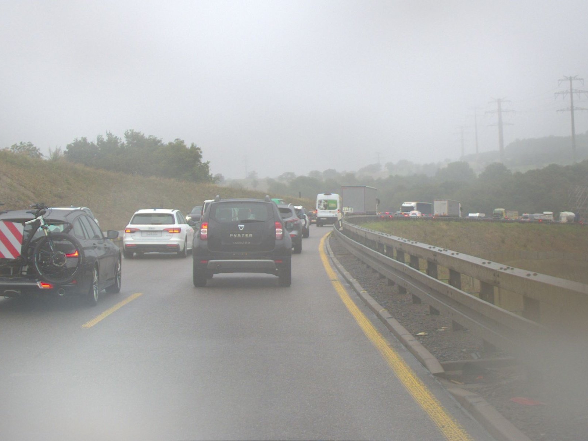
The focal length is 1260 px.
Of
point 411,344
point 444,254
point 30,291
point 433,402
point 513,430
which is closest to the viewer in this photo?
point 513,430

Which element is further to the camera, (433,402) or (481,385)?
(481,385)

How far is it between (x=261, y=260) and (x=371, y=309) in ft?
15.0

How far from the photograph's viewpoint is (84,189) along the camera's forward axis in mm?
16754

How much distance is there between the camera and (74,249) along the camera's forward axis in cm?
1700

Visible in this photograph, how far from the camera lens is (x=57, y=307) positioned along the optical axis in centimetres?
1659

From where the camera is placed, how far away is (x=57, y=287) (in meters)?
16.3

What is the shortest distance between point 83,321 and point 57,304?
46 centimetres

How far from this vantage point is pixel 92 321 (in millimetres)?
16664

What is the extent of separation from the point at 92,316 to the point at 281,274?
6052mm

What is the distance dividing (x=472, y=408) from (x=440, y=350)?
135 inches

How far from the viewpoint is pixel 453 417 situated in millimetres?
8956

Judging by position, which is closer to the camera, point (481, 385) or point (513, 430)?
point (513, 430)

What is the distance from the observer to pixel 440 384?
35.4ft

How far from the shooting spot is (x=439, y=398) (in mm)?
9941

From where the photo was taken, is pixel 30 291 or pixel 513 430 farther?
pixel 30 291

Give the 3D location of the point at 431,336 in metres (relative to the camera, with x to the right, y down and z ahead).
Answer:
(1.49, 1.25, 13.69)

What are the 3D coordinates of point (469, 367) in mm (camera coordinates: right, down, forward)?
(1586, 1315, 11401)

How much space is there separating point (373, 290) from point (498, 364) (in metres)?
9.60

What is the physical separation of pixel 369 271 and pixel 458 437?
60.8 ft

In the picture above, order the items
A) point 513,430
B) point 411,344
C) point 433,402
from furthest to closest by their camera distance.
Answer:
point 411,344 > point 433,402 > point 513,430

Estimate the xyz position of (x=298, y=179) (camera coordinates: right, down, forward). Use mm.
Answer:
(82, -709, 22045)

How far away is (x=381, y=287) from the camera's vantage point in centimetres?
2188
